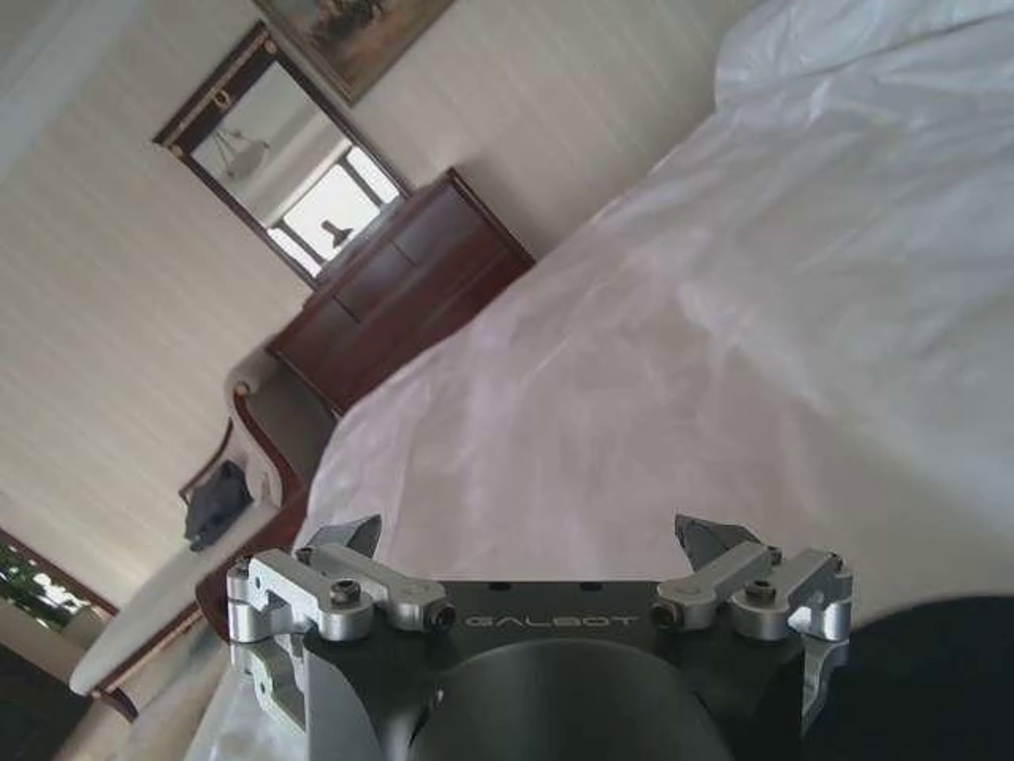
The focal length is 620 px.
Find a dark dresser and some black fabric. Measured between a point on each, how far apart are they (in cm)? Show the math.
Dark dresser: pixel (441, 257), depth: about 269.5 cm
Black fabric: pixel (219, 500), depth: about 292.8 cm
Offset across the image: about 153.6 cm
Depth offset = 292.8 - 269.5 = 23.3 cm
Total distance = sqrt(offset across the image^2 + depth offset^2) = sqrt(153.6^2 + 23.3^2) = 155.4 cm
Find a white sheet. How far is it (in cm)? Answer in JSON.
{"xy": [766, 344], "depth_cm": 44.8}
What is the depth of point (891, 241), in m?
0.43
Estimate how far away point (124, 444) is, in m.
3.39
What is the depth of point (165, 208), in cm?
300.6
